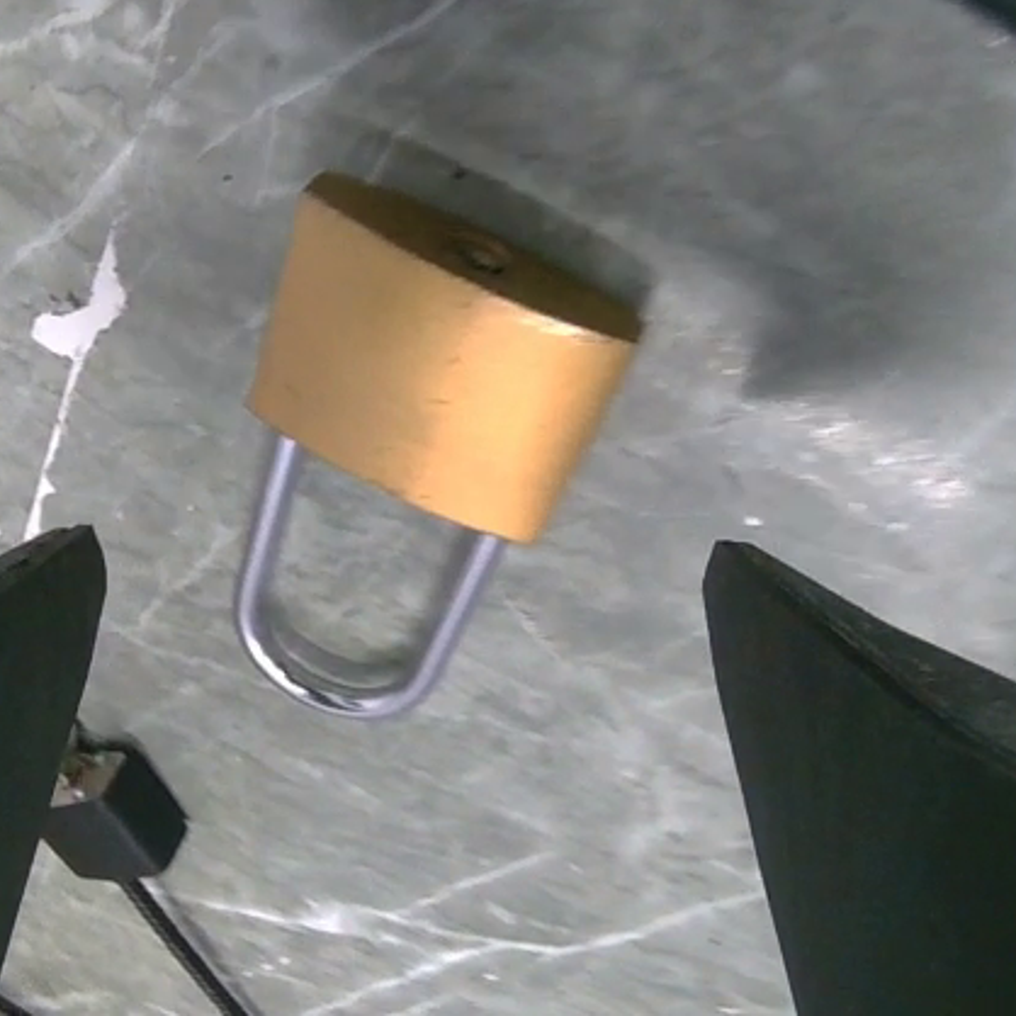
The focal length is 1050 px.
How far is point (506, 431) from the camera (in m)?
0.163
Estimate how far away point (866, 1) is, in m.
0.136
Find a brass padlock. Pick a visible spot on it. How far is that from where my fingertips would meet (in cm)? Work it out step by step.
Where the fingertips would meet: at (404, 562), depth ≈ 14.9 cm
Brass padlock: at (446, 348), depth ≈ 15.9 cm
Ahead = object depth - fingertip depth = 15.9 - 14.9 = 1.0 cm
Right of the fingertips ≈ 0.6 cm
Down from the fingertips ≈ -3.1 cm
Total distance = sqrt(ahead^2 + right^2 + down^2) = sqrt(1.0^2 + 0.6^2 + (-3.1)^2) = 3.3 cm
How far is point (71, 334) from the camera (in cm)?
20.8
